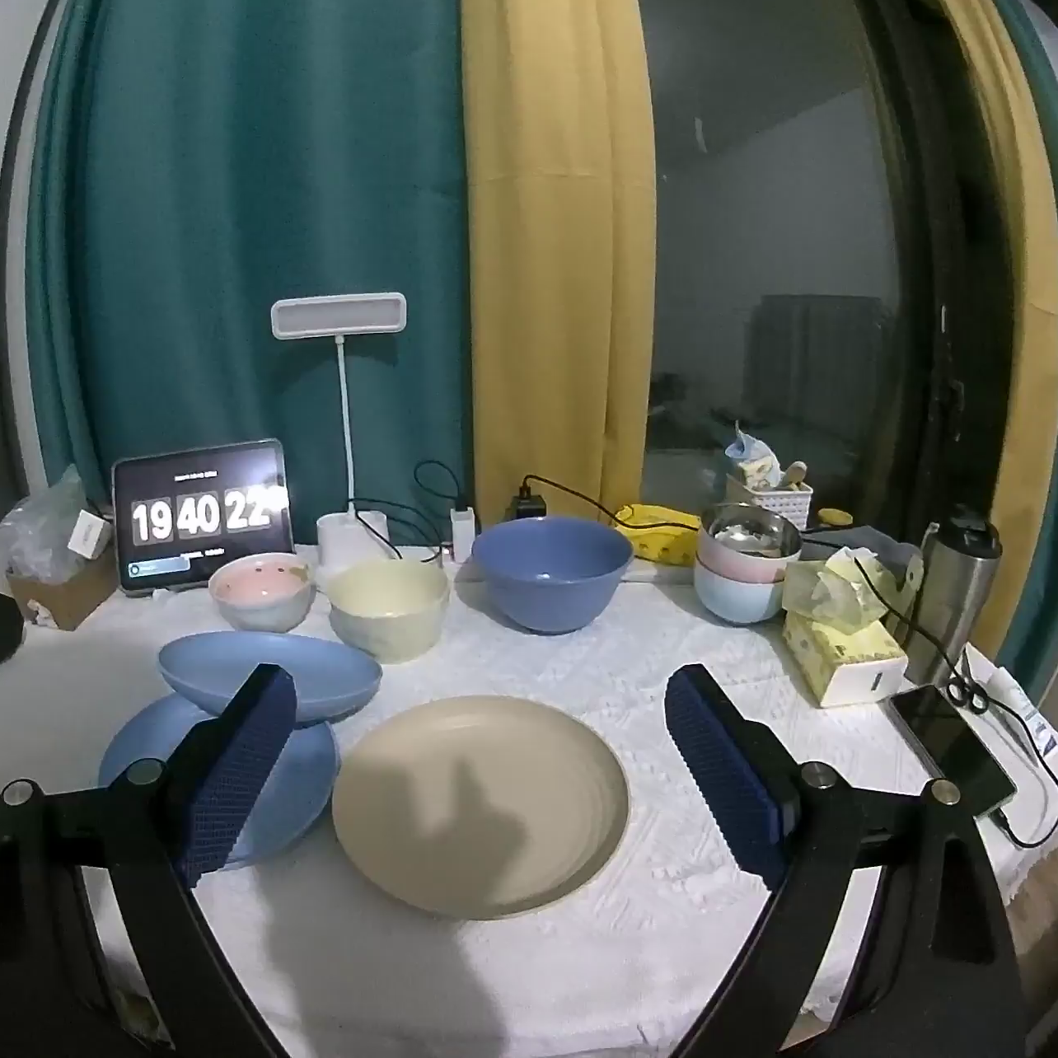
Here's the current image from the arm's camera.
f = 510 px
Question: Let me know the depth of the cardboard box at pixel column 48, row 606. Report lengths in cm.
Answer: Roughly 44 centimetres

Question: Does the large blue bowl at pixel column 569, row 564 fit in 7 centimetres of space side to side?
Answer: No

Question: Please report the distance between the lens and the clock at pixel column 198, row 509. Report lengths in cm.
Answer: Roughly 58 centimetres

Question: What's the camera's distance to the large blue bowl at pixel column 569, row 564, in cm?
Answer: Roughly 57 centimetres

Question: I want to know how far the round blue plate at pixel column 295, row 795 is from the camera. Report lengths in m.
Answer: Roughly 0.30 metres

